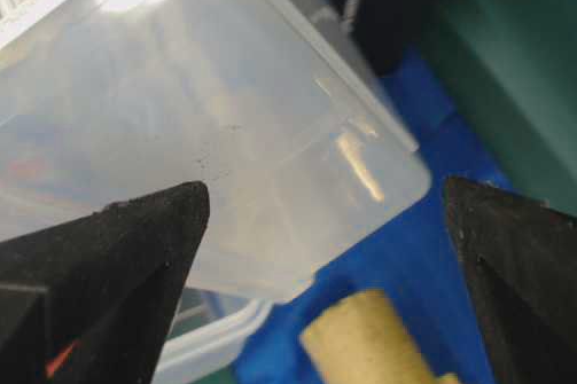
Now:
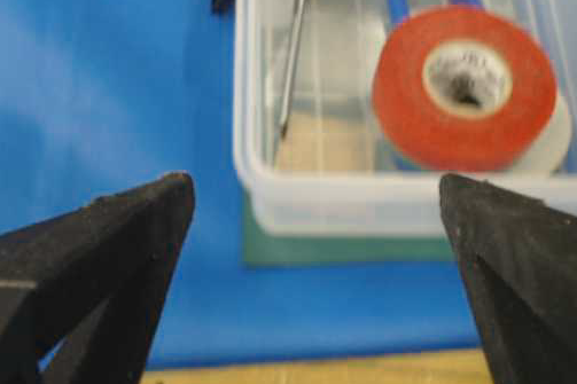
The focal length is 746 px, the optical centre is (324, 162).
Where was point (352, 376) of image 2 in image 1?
out of view
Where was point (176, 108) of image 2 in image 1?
out of view
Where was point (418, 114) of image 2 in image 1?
hidden
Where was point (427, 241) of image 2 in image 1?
out of view
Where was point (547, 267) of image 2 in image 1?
on the gripper
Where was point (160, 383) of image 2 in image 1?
out of view
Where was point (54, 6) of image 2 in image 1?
out of view
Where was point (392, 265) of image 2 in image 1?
out of view
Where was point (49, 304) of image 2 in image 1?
on the gripper
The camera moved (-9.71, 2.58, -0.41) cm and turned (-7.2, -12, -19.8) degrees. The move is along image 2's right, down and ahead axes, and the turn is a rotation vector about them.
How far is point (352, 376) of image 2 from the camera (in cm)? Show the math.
In image 1: out of view, so can't triangulate
Depth ≈ 32.5 cm
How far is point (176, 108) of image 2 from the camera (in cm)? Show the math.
In image 1: out of view, so can't triangulate
Depth ≈ 38.6 cm
